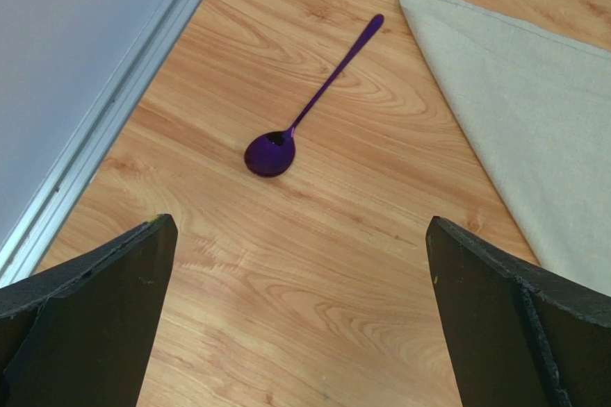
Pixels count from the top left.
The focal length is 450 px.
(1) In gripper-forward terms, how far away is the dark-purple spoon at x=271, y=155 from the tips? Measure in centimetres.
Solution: 17.4
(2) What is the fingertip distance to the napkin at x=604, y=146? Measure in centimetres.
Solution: 41.0
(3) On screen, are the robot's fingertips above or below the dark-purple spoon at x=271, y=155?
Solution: below
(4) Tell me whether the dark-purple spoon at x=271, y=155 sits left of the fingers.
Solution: yes
